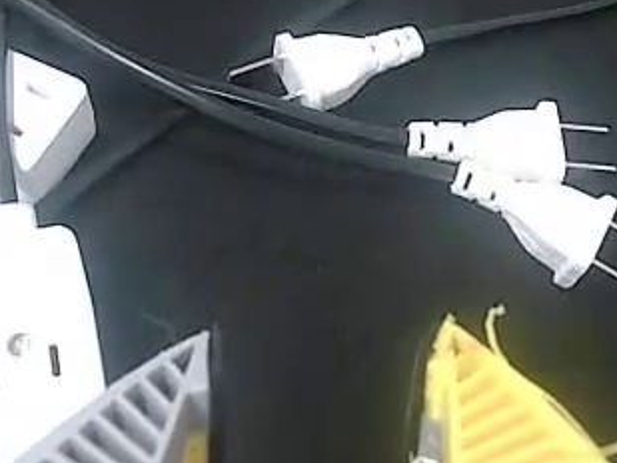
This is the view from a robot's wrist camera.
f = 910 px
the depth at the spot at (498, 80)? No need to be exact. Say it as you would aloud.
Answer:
two hundred fifty millimetres
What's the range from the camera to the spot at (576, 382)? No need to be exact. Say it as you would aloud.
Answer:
two hundred nine millimetres
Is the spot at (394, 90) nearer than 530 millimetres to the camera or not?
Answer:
yes
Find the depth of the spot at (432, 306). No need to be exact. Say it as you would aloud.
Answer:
two hundred fifteen millimetres
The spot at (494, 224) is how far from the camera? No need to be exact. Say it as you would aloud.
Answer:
two hundred twenty-seven millimetres
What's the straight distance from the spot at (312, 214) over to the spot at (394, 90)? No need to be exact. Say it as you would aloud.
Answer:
forty-six millimetres
